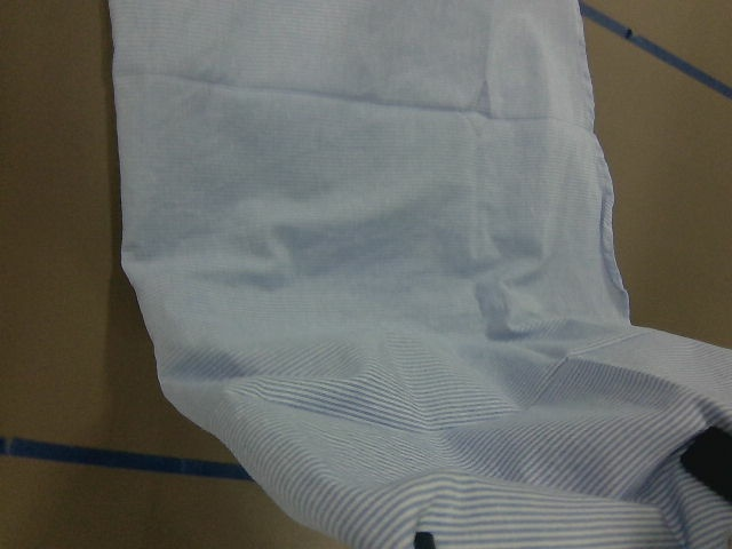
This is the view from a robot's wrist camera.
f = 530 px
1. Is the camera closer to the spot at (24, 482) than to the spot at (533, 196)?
Yes
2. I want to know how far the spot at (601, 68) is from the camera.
44.0 cm
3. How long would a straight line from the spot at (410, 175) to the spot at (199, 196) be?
14.0 cm
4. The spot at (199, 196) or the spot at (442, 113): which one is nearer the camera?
The spot at (199, 196)
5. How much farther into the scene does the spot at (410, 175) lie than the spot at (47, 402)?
6.2 cm
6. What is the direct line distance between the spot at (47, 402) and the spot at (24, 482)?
4.6 cm
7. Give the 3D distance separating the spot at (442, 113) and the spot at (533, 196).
9.6 cm
